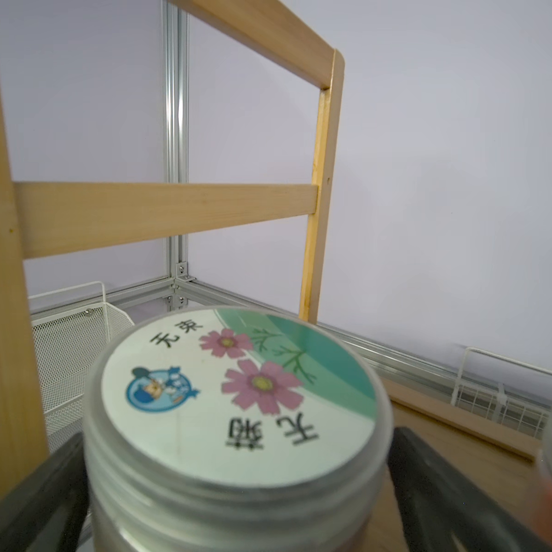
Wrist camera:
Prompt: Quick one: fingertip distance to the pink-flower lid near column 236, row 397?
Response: Looks like 3.1 cm.

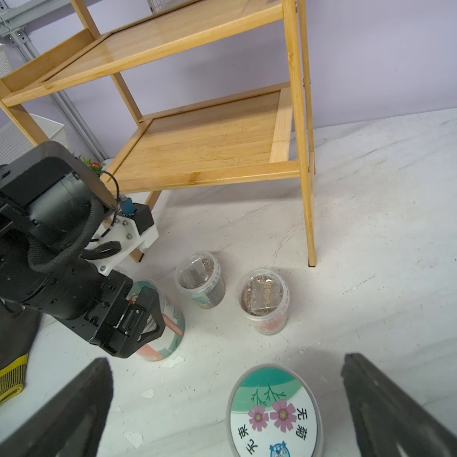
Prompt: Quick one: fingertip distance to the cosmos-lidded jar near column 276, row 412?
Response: Looks like 17.5 cm.

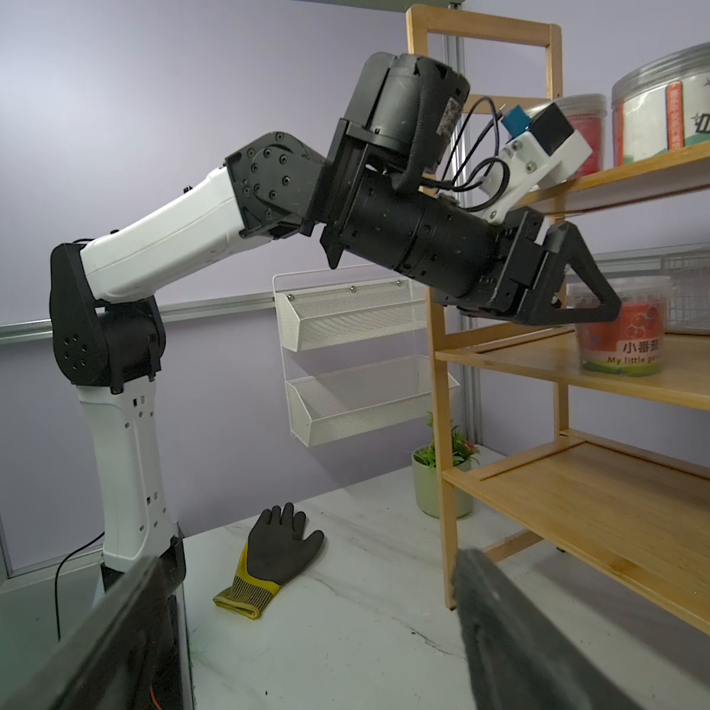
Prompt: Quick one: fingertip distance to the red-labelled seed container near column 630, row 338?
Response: Looks like 34.0 cm.

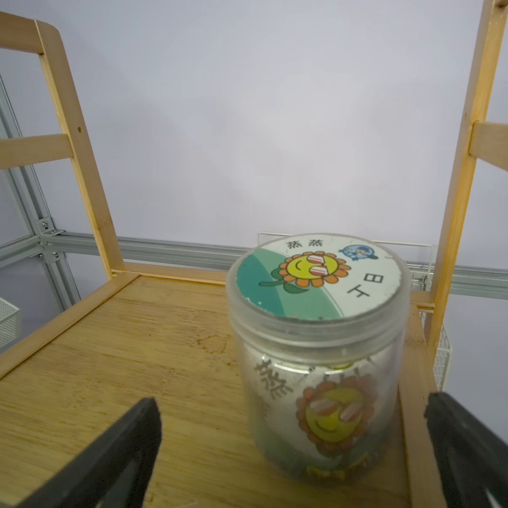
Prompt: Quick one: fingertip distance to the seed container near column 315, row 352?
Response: Looks like 1.9 cm.

